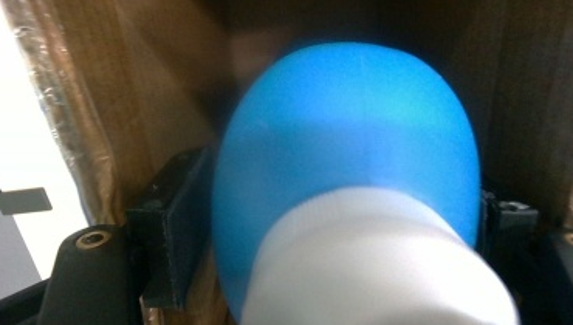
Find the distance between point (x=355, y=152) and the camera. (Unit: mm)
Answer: 69 millimetres
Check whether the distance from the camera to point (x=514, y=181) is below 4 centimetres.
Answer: Nope
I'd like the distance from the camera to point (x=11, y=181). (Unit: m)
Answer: 0.270 metres
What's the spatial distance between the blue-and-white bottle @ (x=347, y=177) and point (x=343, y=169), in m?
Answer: 0.002 metres
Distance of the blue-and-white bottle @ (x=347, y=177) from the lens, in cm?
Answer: 6.8 centimetres
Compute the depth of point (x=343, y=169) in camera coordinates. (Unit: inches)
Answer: 2.7 inches
